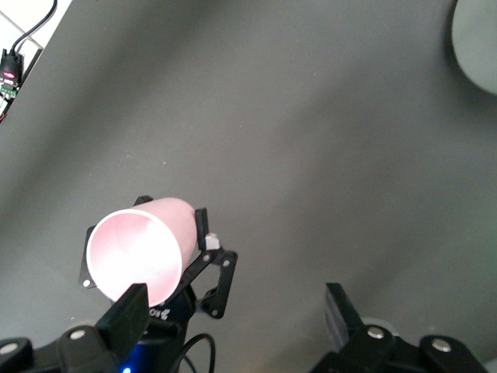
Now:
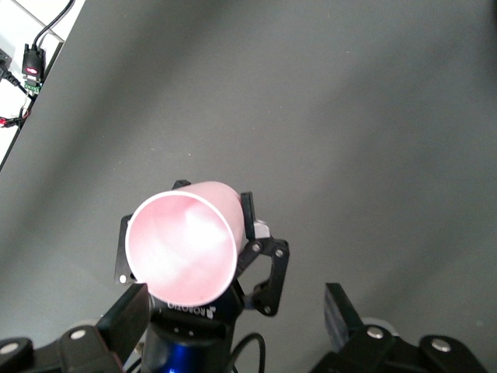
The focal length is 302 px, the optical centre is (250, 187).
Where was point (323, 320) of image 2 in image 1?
[289, 324]
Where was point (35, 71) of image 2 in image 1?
[12, 76]
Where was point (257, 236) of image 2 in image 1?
[208, 248]
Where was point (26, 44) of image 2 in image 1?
[4, 49]
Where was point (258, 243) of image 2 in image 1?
[209, 254]
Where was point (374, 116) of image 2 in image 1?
[338, 134]
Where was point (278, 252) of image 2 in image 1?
[225, 262]
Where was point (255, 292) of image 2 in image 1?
[205, 297]
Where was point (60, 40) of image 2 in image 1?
[40, 47]
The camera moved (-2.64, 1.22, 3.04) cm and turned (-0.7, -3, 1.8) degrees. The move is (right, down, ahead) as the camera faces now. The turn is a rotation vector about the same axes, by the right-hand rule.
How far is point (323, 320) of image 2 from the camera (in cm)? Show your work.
In image 1: (289, 324)
Lens distortion: small
Corrected for the turn = (289, 324) rotated by (0.7, 3, -1.8) degrees = (309, 319)
Parallax in x = 309 - 323 = -14 px
Pixels from centre = 309 - 250 = 59 px
Depth = (focal length * move right - pixels from centre * move ahead) / parallax = (302 * (-2.64) - 59 * 3.04) / (-14) = (-797.28 - 179.36) / (-14) = -976.64 / (-14) = 69.8 cm
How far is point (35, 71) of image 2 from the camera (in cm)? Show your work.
In image 1: (12, 76)
Lens distortion: small
Corrected for the turn = (12, 76) rotated by (0.7, 3, -1.8) degrees = (32, 83)
Parallax in y = 83 - 71 = 12 px
Pixels from centre = 83 - 187 = -104 px
Depth = (focal length * move down - pixels from centre * move ahead) / parallax = (302 * 1.22 - (-104) * 3.04) / 12 = (368.44 - (-316.16)) / 12 = 684.6 / 12 = 57.1 cm
